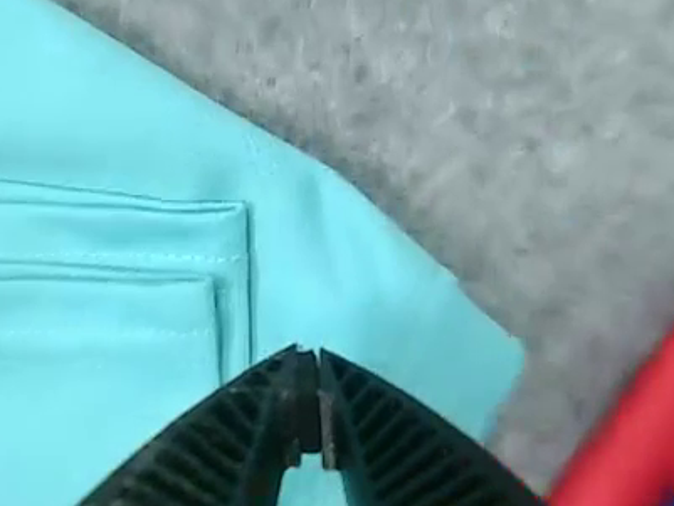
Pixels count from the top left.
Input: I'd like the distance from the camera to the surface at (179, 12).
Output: ~6.3 in
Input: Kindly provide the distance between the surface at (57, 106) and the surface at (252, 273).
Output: ~2.0 in
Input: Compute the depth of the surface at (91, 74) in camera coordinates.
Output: ~6.1 in
